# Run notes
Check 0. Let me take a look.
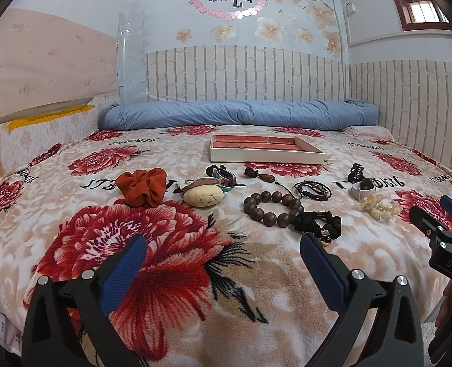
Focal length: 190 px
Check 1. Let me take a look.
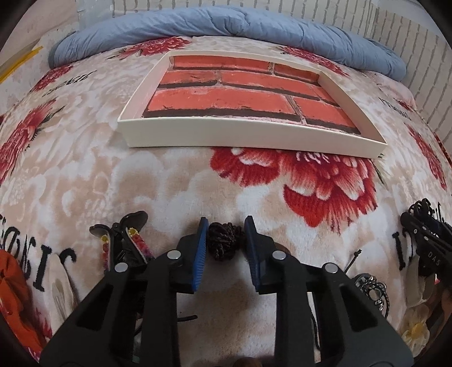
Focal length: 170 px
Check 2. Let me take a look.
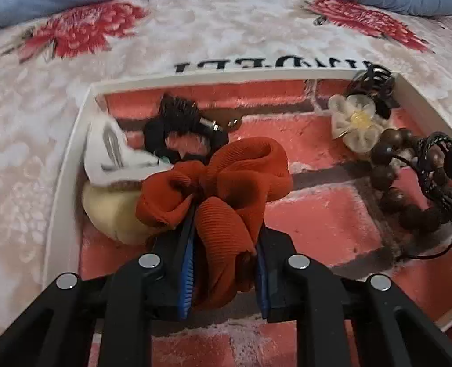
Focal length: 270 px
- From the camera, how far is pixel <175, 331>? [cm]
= 13.1
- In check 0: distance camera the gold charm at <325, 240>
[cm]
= 19.0
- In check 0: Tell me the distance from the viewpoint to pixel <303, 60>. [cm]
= 125.2
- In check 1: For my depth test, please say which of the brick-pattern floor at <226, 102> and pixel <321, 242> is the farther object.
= brick-pattern floor at <226, 102>
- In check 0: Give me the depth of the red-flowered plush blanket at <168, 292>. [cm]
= 14.3
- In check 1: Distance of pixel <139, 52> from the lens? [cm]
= 36.9
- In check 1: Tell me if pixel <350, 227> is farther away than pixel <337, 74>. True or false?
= false
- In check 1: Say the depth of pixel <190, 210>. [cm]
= 13.1
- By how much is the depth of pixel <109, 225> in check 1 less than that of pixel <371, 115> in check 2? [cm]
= 9.7
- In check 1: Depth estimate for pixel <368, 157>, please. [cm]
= 19.0
